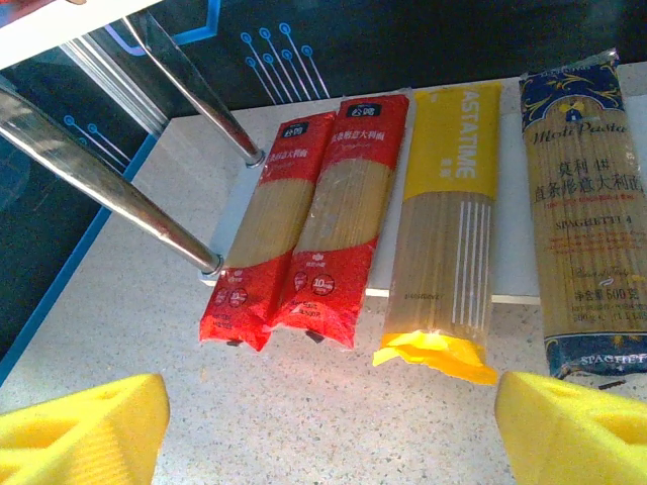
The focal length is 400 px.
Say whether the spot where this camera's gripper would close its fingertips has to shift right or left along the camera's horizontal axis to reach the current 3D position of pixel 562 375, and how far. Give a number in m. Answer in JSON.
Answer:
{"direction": "right", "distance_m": 0.151}

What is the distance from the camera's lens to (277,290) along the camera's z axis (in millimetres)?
378

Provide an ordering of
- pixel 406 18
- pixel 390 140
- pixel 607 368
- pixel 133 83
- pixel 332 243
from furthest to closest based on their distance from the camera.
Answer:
pixel 133 83
pixel 406 18
pixel 390 140
pixel 332 243
pixel 607 368

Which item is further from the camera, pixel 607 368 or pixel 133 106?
pixel 133 106

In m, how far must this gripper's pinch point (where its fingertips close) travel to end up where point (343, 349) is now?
0.237

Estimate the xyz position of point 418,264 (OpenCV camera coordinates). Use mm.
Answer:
(75, 14, 319)

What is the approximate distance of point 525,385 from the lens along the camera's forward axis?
8.1 cm

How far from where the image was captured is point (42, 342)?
2.049 ft

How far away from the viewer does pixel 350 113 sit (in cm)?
44.7

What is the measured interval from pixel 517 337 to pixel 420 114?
239 millimetres

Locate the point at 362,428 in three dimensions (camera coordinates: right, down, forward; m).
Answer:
(0.034, 0.167, 0.362)

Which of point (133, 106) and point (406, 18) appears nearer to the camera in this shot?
point (406, 18)

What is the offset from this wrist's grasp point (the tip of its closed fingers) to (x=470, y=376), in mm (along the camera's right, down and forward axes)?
(100, 56, 181)

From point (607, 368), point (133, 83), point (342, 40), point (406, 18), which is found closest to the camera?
point (607, 368)

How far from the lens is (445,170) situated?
354 mm

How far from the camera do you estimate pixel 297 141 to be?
45.9cm

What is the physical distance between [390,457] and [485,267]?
183 millimetres

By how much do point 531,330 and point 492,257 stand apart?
8.6 centimetres

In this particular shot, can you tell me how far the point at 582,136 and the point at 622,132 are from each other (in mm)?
28

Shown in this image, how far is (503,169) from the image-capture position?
361mm

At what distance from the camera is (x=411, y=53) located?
526 mm

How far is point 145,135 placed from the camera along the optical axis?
33.56 inches

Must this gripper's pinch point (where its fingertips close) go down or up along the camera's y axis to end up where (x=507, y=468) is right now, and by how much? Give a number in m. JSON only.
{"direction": "down", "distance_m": 0.137}

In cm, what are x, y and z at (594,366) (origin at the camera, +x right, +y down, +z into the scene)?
(16.6, 7.4, 24.0)

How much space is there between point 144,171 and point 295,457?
2.033ft

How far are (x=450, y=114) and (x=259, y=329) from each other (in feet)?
0.911

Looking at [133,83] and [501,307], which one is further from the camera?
[133,83]
